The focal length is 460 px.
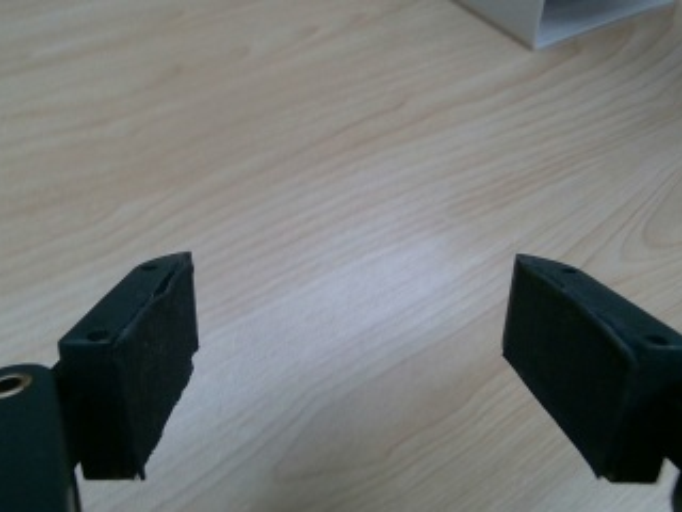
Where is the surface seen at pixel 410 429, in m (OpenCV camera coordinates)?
(0.021, 0.054, 0.146)

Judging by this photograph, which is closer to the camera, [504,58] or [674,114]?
[674,114]

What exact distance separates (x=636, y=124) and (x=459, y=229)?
0.128 m

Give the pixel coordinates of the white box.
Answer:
(559, 18)

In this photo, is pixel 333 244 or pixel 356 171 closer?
pixel 333 244

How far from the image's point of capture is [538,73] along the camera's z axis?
0.904 feet

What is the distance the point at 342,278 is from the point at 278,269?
25 millimetres

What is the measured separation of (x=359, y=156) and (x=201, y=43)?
0.137 m

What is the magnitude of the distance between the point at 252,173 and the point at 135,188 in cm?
5.3

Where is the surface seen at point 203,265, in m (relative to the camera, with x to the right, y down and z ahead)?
(-0.055, 0.004, 0.179)

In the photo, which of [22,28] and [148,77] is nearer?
[148,77]

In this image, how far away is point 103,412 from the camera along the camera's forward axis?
67 mm

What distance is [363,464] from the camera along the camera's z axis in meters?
0.139

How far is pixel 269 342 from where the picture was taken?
0.161m

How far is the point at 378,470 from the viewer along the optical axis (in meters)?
0.139

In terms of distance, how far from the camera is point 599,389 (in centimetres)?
7.5

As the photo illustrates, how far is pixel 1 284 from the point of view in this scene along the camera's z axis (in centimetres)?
16.7

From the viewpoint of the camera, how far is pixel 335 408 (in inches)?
5.86
